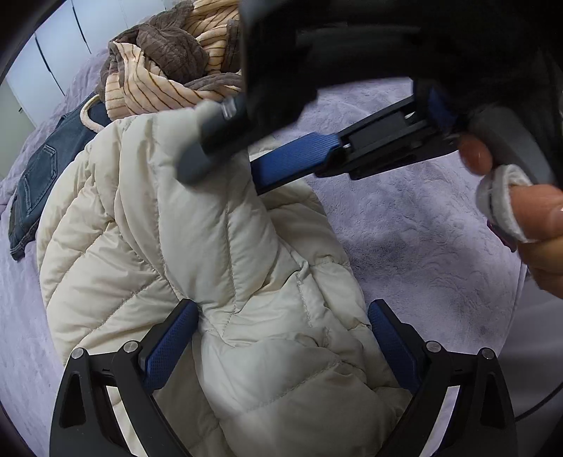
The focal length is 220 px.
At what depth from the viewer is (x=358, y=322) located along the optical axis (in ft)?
0.363

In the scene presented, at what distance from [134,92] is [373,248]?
408 millimetres

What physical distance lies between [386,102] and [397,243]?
0.245 m

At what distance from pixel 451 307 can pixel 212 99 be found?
423 millimetres

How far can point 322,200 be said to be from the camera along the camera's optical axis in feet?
0.732

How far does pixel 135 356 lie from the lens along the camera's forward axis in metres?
0.065

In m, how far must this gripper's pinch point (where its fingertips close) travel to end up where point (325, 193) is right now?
0.136

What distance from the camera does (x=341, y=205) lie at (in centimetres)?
22.0

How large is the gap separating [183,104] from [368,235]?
0.324 metres

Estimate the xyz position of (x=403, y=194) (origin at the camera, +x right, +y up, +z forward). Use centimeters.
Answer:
(14.2, 5.3, 22.7)

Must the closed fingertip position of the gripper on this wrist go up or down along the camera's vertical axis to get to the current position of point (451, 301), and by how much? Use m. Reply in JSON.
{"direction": "down", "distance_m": 0.031}

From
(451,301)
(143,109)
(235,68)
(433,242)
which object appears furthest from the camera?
(235,68)

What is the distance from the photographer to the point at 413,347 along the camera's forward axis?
71 mm

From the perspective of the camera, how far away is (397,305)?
17.9 centimetres

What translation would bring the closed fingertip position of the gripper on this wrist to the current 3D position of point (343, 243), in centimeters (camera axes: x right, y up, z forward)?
(5.8, 3.1, 7.4)

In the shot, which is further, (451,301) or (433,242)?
(433,242)

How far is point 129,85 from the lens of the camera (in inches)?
8.46

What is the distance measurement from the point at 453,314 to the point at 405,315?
0.066 m

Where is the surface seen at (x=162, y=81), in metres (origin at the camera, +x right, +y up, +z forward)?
(-0.180, 0.235, 0.221)

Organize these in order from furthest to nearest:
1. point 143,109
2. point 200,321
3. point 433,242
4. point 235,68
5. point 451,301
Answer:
point 235,68, point 143,109, point 433,242, point 451,301, point 200,321

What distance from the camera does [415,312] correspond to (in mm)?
175

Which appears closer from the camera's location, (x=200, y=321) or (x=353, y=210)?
(x=200, y=321)

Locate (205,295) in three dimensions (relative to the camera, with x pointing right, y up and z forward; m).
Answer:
(-0.043, -0.031, 0.112)

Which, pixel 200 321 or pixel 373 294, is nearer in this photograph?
pixel 200 321

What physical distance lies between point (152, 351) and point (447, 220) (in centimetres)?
30.1

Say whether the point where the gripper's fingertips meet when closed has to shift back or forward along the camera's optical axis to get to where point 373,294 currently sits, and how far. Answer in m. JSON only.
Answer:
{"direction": "forward", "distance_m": 0.053}

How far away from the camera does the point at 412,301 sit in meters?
0.179
